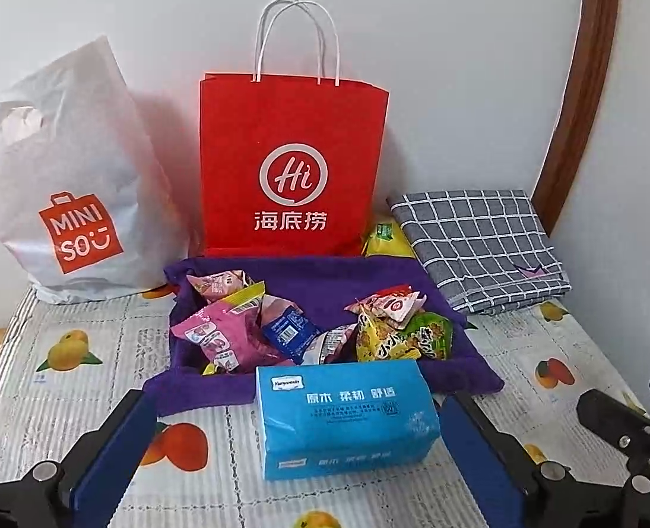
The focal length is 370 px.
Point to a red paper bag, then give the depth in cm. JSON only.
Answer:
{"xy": [290, 166], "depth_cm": 43.3}

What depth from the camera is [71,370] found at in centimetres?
32.2

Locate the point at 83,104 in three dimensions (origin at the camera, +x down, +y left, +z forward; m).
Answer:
(-0.161, 0.229, 0.274)

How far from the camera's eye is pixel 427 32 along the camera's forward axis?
0.467 metres

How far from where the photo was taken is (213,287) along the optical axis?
0.391 metres

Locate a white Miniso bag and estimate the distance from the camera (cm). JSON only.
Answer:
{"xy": [67, 189], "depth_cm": 32.2}

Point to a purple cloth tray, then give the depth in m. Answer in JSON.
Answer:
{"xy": [474, 356], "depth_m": 0.385}

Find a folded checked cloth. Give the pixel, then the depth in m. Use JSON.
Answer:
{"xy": [480, 243], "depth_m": 0.598}

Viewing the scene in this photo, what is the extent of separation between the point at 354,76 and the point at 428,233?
0.268 meters

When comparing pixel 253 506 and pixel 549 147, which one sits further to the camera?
pixel 549 147

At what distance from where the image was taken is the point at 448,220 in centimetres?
59.9

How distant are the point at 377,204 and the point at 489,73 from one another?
1.054 ft

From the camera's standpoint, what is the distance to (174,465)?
10.42 inches

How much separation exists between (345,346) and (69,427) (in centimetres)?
29.8

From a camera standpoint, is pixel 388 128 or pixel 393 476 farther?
pixel 388 128

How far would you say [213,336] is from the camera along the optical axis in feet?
1.048

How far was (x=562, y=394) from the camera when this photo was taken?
39.2 cm

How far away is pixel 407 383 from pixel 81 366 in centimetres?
34.9

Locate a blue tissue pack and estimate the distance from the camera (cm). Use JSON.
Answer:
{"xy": [346, 415], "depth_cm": 27.7}

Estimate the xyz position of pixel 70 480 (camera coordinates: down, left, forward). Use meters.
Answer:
(0.046, 0.055, 0.054)

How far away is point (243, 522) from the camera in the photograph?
0.235 m

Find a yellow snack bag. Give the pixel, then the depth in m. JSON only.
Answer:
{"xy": [385, 237], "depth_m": 0.562}

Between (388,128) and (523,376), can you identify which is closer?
(523,376)
